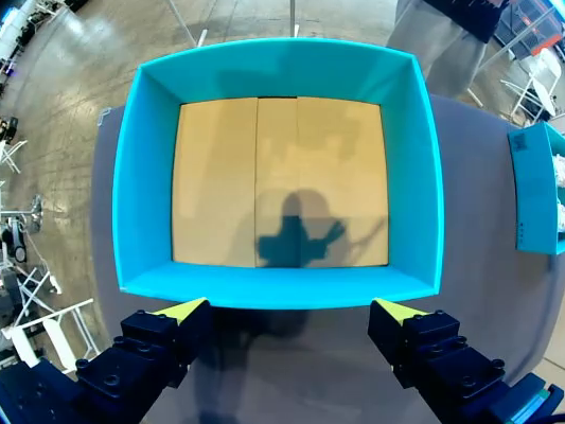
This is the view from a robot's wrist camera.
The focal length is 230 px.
The range from the camera to point x=316, y=407 is 330 millimeters.
Point x=319, y=393 is at a depth of 331 millimeters.
Point x=243, y=95 lies at roughly 338 millimeters from the camera.
From where the picture was taken, point x=329, y=219 is about 337 millimeters away.
The scene depth at point x=374, y=154 is 337 millimeters.
Point x=243, y=229 has a depth from the camera of 340 millimeters.
The straight-line distance between point x=316, y=407 and point x=453, y=230 is 451 millimeters.
In this image, the depth of point x=453, y=230 is roughly 332 millimeters.
